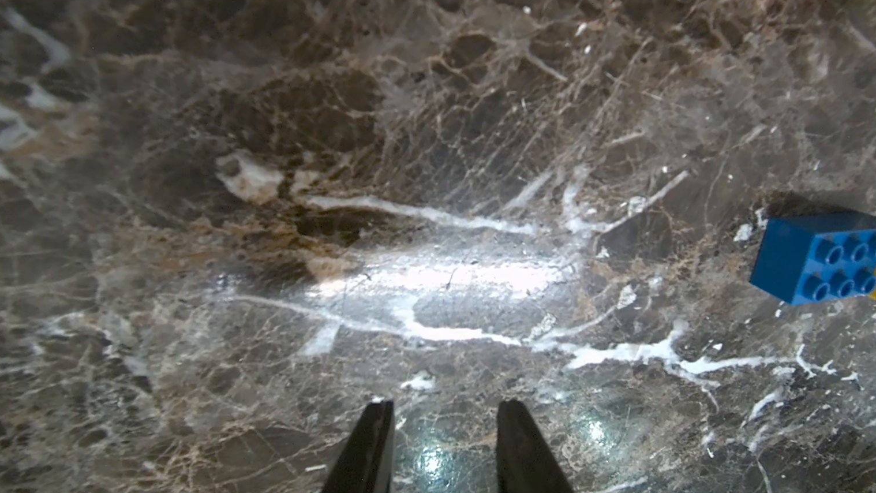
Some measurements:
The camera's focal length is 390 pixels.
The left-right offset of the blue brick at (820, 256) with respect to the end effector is 15.8 centimeters right.
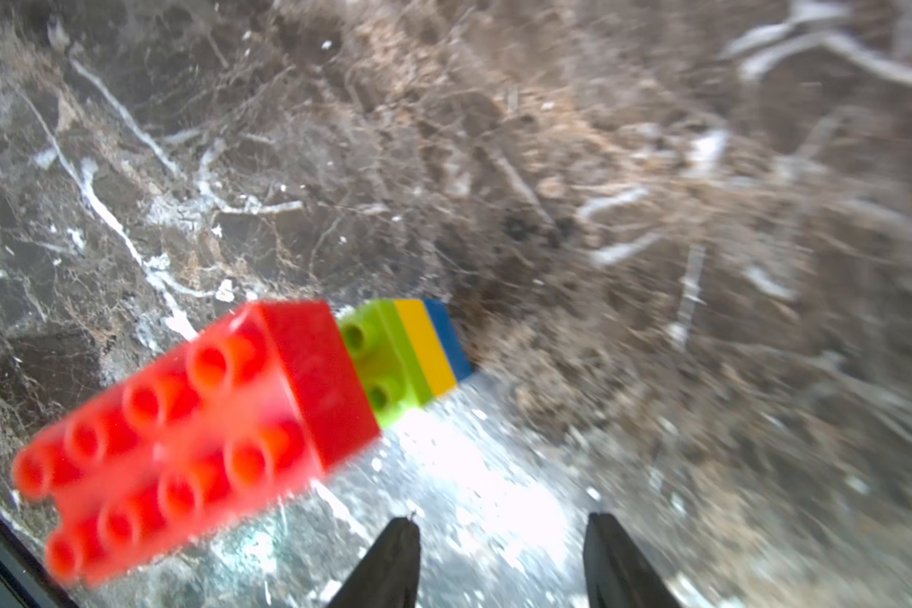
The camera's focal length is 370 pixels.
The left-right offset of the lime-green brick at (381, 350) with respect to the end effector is 3.4 centimeters left.
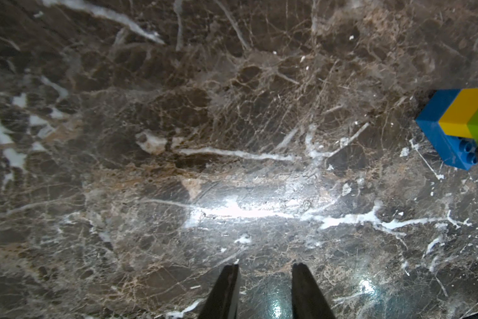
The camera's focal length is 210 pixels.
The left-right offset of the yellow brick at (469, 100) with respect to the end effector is 15.2 centimeters right.
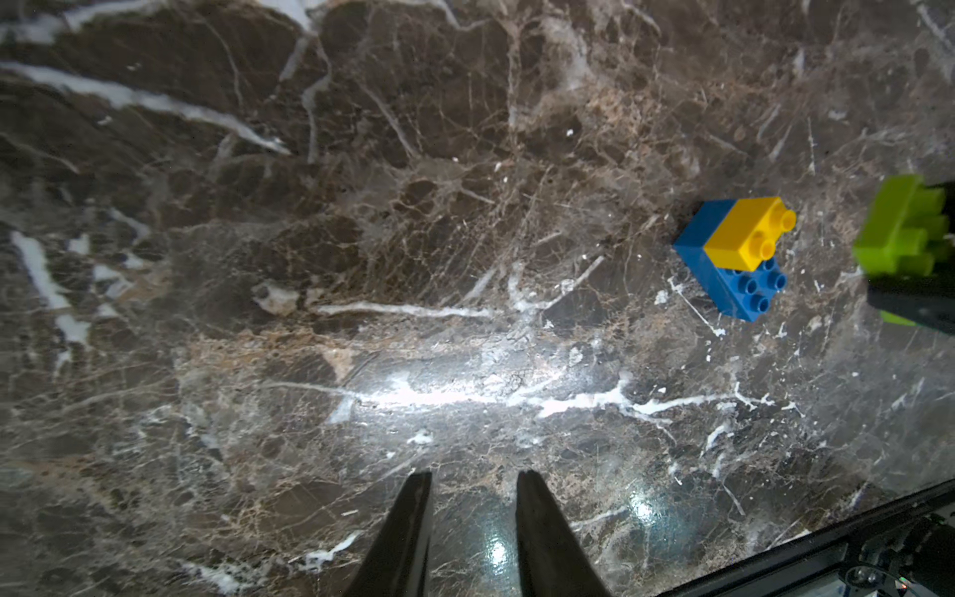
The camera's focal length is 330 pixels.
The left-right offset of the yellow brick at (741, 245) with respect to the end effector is 12.8 centimeters right.
